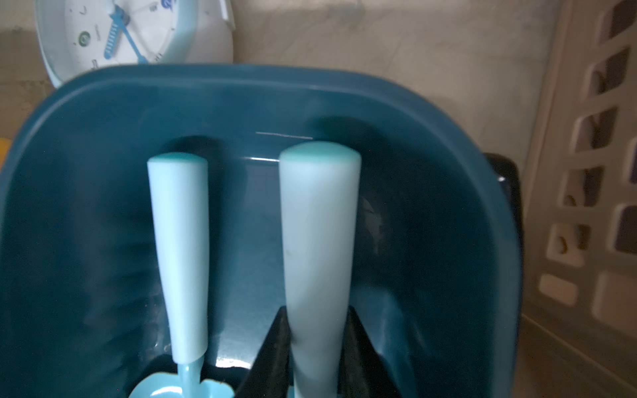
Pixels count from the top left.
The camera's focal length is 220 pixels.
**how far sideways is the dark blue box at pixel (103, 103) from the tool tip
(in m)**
left: 0.075 m

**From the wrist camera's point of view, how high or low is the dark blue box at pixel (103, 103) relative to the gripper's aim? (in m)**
up: 0.080 m

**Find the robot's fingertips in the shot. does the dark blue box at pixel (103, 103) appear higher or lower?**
higher

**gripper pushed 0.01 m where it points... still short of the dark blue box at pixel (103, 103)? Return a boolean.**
true

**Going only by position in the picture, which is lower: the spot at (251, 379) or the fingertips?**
the spot at (251, 379)

